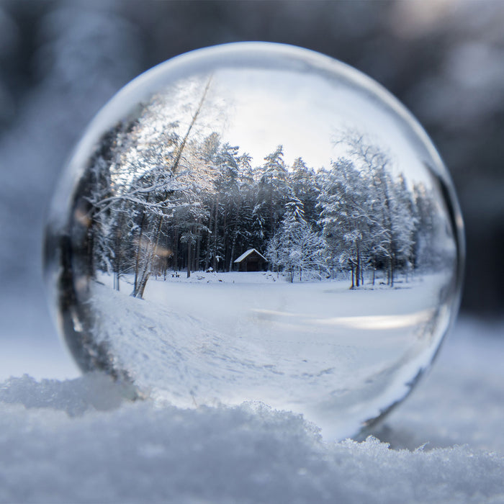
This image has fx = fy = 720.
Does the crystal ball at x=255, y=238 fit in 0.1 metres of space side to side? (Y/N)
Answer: Y
